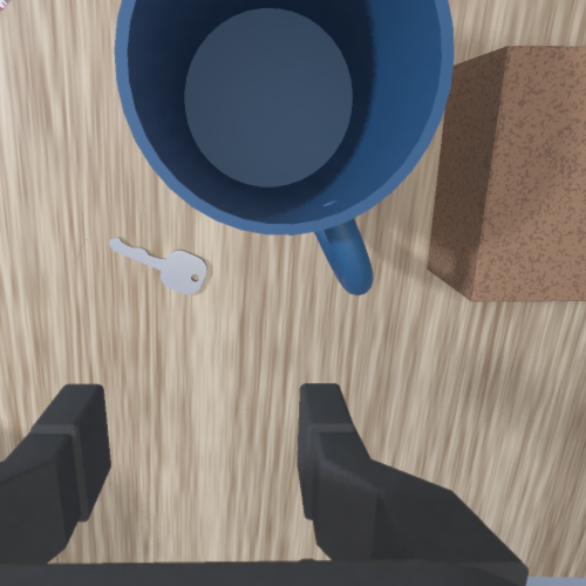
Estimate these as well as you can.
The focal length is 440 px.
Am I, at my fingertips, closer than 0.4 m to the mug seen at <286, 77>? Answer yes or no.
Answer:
Yes
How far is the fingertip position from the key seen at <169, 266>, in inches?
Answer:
Around 5.0 in
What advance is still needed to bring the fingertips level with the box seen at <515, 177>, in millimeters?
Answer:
Around 78 mm
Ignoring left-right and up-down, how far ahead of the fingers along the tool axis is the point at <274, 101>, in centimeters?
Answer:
Around 12.1 cm
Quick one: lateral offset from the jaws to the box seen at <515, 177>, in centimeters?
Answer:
11.0 cm right
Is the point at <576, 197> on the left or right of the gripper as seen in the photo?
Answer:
Right
